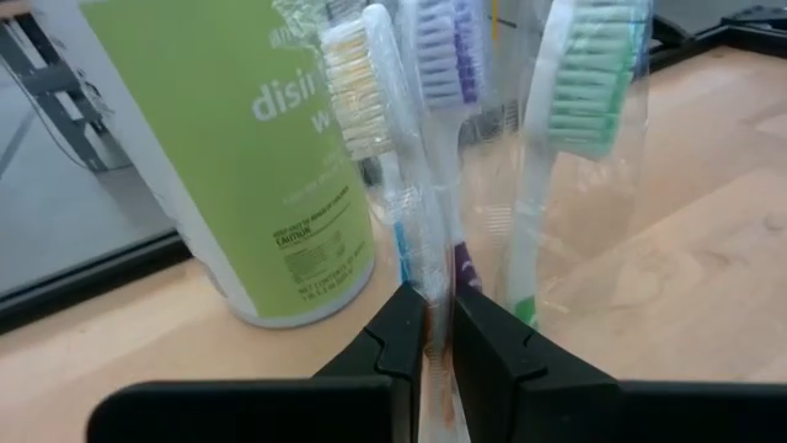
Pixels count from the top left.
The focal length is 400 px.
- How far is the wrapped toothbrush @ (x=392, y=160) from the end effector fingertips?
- 4.2 cm from the fingertips.
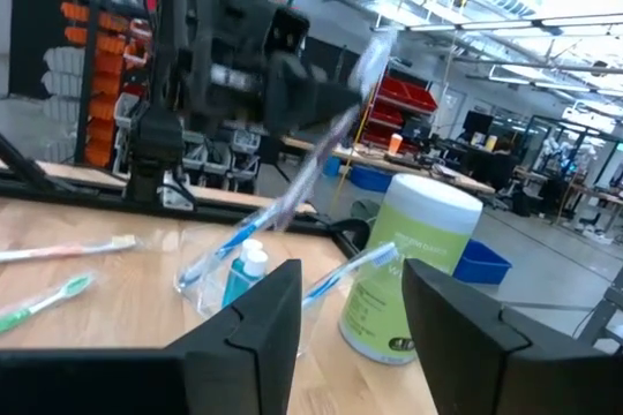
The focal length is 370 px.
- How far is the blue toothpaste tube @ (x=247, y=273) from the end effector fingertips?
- 30.9 cm from the fingertips.
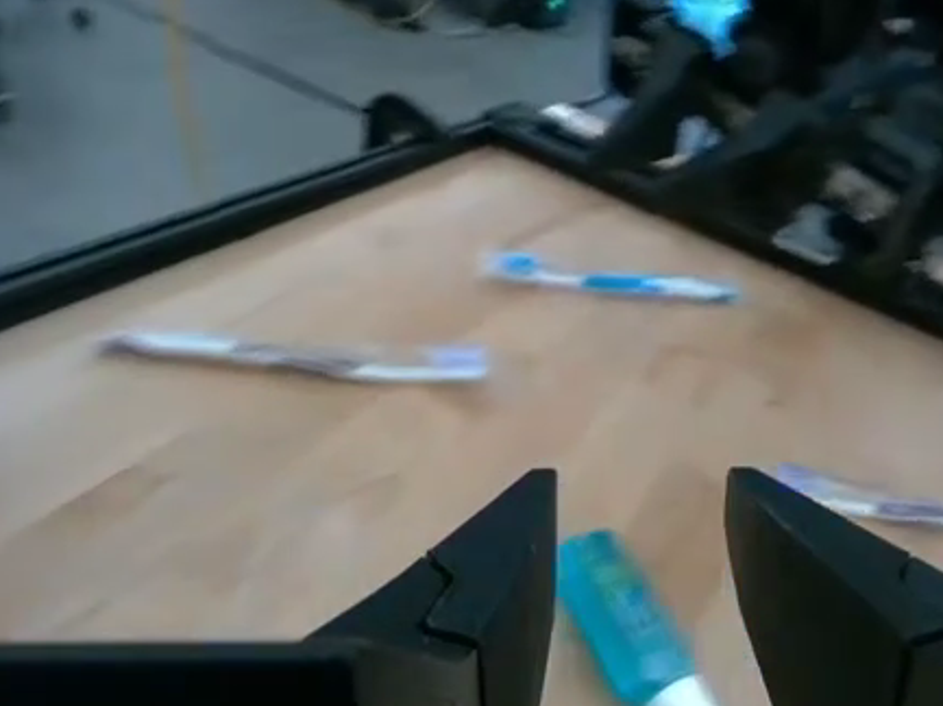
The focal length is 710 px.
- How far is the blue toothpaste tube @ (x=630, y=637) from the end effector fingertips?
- 16.8 cm from the fingertips.
